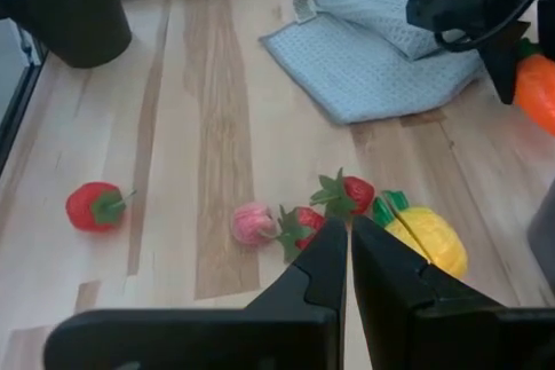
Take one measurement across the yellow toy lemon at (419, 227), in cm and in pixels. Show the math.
Physical size ≈ 7.0 cm
Edges: (376, 197), (467, 261)
Apparent size = sqrt((467 - 376)^2 + (261 - 197)^2) = 111 px
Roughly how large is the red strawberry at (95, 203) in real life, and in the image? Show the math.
Physical size ≈ 3.7 cm
Edges: (95, 182), (95, 231)
Apparent size = 231 - 182 = 49 px
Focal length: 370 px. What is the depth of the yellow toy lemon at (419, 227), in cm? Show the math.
Distance from the camera = focal length * physical size / apparent size = 370 * 7.0 / 111 = 23.3 cm
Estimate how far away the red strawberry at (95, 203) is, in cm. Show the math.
Distance from the camera = focal length * physical size / apparent size = 370 * 3.7 / 49 = 27.9 cm
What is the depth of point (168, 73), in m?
0.39
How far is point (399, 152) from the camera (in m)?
0.31
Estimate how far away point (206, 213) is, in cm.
29.3
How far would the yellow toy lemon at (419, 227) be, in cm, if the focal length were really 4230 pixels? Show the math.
Distance from the camera = focal length * physical size / apparent size = 4230 * 7.0 / 111 = 266.8 cm
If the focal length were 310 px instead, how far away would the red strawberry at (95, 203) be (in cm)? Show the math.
Distance from the camera = focal length * physical size / apparent size = 310 * 3.7 / 49 = 23.4 cm
